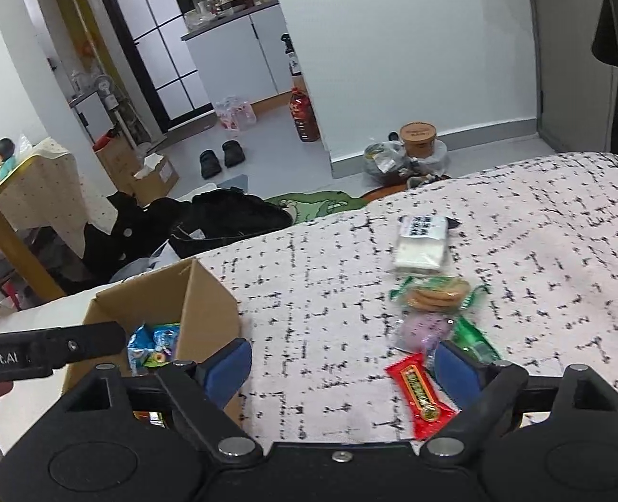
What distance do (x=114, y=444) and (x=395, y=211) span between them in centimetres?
41.7

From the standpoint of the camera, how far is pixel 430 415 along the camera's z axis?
0.232 metres

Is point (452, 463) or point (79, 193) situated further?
point (79, 193)

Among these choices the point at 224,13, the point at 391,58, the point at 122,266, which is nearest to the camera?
the point at 391,58

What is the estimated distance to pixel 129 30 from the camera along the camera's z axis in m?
2.373

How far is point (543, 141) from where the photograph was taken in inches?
47.88

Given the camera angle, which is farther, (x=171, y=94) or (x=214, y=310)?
(x=171, y=94)

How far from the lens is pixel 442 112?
1.274 m

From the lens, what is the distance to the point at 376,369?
0.292 m

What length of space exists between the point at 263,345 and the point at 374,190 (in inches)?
40.71

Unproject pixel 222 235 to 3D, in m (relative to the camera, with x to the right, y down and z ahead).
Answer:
(-0.267, -0.047, 1.078)

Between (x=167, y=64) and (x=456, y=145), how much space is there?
255.7 centimetres

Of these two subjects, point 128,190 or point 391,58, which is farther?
point 128,190

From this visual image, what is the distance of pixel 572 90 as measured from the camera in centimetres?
90.3

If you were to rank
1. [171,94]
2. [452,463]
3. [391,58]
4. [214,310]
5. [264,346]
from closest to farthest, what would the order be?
[452,463]
[214,310]
[264,346]
[391,58]
[171,94]

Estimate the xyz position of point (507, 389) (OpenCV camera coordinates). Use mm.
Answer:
(47, 33, 71)

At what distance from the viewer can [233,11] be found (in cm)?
200.6

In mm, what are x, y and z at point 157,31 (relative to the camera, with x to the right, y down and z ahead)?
(-1335, -1863, 2406)

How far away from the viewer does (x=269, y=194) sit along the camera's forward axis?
1533mm

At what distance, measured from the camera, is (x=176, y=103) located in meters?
2.881

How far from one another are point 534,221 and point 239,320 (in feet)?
1.056

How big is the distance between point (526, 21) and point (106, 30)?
3.138m

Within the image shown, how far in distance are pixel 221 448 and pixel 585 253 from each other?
33.5 cm
